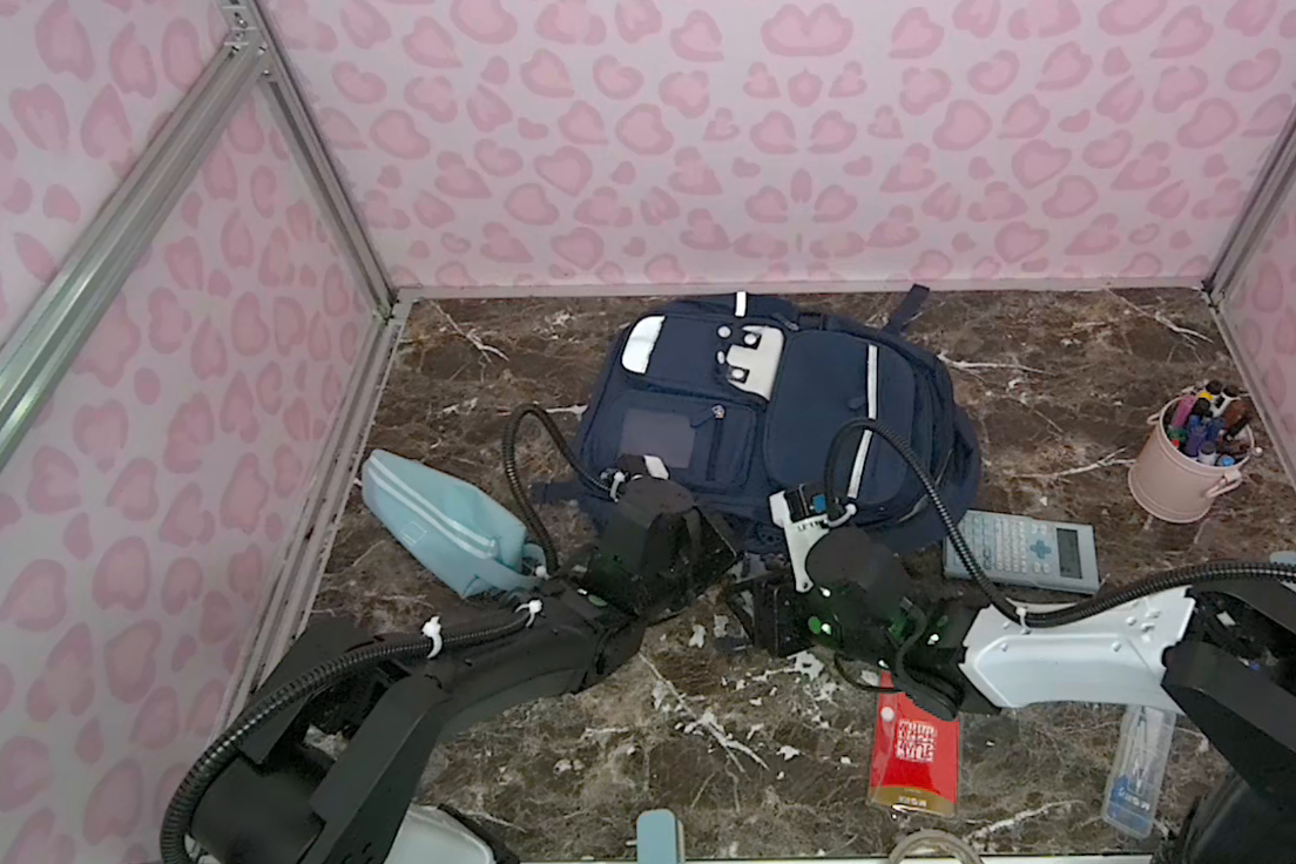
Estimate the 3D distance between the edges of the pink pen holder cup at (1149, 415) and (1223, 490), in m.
0.11
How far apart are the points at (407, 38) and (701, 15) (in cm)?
33.0
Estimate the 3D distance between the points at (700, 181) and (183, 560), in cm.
70.5
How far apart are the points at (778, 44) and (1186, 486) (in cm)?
65.8
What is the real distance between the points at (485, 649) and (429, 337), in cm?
73.3
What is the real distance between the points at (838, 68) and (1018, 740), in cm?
74.2
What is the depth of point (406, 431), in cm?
108.7
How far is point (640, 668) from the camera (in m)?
0.90
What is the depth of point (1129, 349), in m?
1.17
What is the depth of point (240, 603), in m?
0.95
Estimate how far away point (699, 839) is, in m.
0.80
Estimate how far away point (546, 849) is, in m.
0.79
